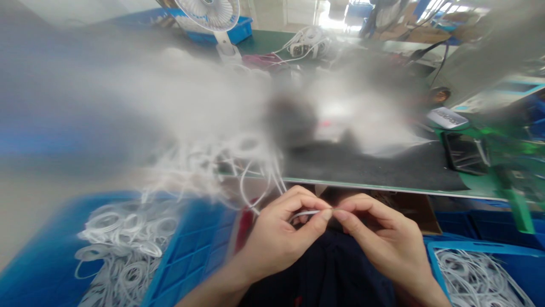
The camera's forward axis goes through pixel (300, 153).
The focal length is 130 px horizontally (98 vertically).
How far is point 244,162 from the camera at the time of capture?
0.992ft

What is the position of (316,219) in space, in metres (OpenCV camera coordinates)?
(0.019, 0.104, 0.158)

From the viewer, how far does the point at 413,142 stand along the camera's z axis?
0.357 metres

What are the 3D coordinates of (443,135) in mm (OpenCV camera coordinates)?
(408, -67, 381)

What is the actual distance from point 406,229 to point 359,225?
0.151 ft

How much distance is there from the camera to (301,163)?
0.312 metres

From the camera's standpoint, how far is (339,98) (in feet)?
1.470

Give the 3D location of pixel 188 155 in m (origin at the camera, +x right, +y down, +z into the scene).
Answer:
(-0.261, 0.007, 0.310)

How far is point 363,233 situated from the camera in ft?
0.493

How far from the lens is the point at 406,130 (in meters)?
0.373

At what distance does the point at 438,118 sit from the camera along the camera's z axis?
412mm

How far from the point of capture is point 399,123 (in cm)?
38.6

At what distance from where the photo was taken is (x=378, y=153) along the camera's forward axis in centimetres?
33.5
